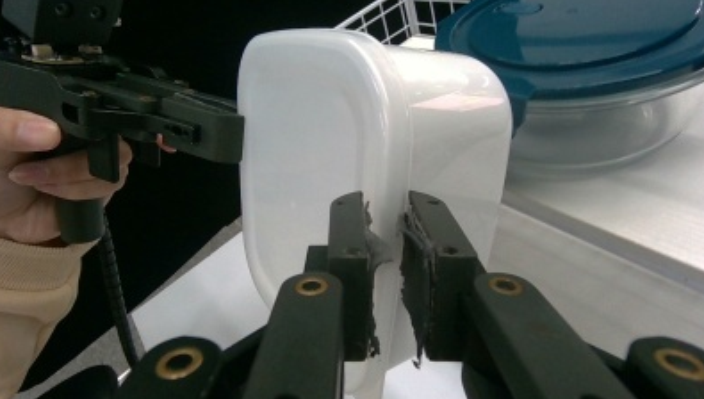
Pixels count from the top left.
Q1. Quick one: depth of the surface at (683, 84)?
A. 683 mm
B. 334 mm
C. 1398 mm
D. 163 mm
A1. D

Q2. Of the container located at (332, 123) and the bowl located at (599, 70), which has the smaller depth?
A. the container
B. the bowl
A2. A

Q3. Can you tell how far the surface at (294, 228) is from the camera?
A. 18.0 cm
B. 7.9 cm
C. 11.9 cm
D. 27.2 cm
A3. A

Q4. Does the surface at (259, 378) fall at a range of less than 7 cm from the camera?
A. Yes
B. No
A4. A

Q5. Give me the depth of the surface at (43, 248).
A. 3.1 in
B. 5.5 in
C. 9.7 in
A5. C

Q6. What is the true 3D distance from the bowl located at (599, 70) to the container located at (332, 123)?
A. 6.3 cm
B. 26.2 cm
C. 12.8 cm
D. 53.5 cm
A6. C

